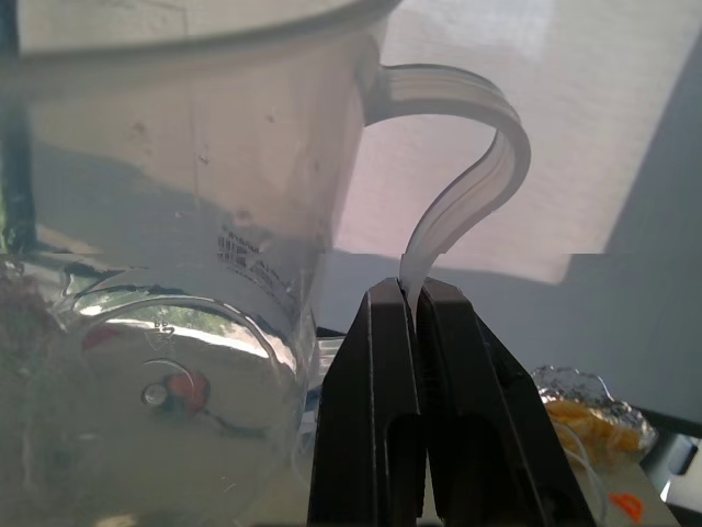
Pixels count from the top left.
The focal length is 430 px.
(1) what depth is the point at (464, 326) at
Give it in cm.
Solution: 7.3
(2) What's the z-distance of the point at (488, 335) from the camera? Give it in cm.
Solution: 7.5
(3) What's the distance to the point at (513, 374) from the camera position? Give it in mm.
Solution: 67
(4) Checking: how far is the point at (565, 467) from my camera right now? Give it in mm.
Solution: 57
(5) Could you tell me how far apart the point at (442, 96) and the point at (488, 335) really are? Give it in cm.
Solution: 4.2
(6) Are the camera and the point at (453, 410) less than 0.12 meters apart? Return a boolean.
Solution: True
